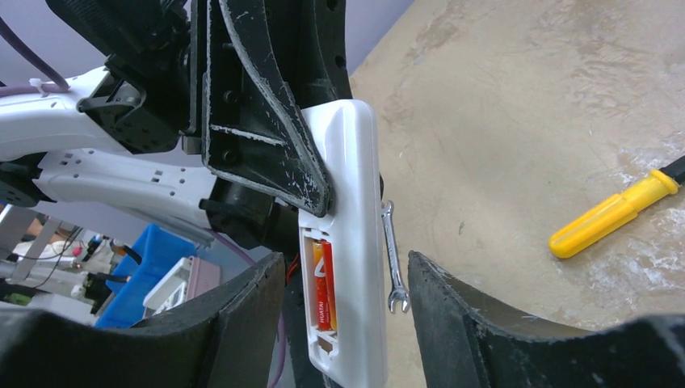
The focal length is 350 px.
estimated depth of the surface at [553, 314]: 24.1 cm.
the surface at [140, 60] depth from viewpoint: 23.5 cm.
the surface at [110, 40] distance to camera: 22.1 cm.
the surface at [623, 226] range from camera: 23.4 cm.
